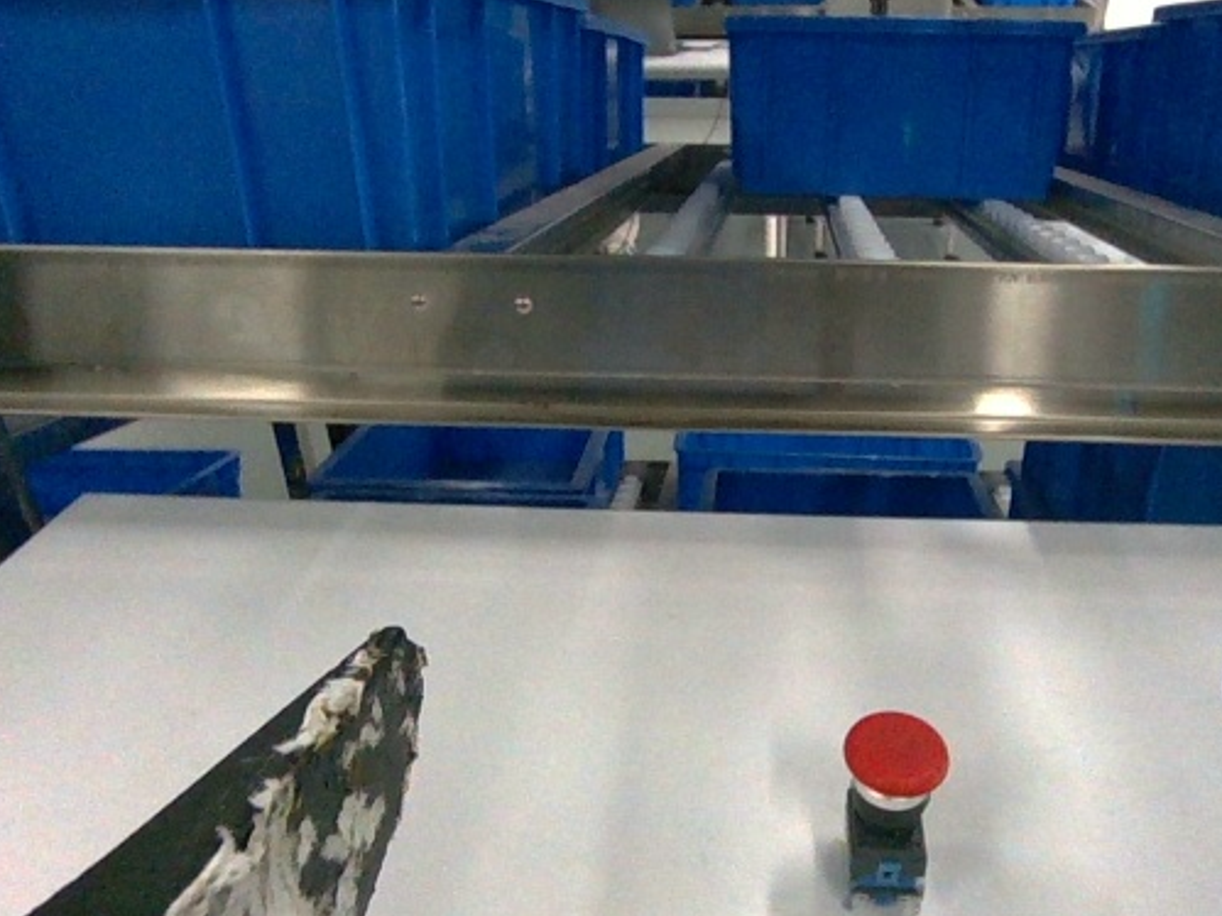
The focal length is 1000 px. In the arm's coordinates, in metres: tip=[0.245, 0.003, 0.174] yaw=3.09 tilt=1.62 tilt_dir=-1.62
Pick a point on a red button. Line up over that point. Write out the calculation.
Red button: at (890, 799)
Going straight down, the gripper lands: below the picture
Error right in the picture ≈ 0.045 m
Error up in the picture ≈ 0.174 m
Picture right, in the arm's axes = (cos(yaw), sin(yaw)) = (cos(3.09), sin(3.09)) = (-0.999, 0.052)
Picture up, in the arm's axes = (-sin(yaw), cos(yaw)) = (-0.052, -0.999)
Move = error right × picture right + error up × picture up = 0.045 × (-0.999, 0.052) + 0.174 × (-0.052, -0.999) = (-0.054, -0.171) m
Goal = tip + move = (0.245, 0.003) + (-0.054, -0.171) = (0.191, -0.168) m
Distance to move = √((-0.054)² + (-0.171)²) = 0.179 m
Lined up already (within 0.02 m)? 0.179 ≥ 0.02, so no
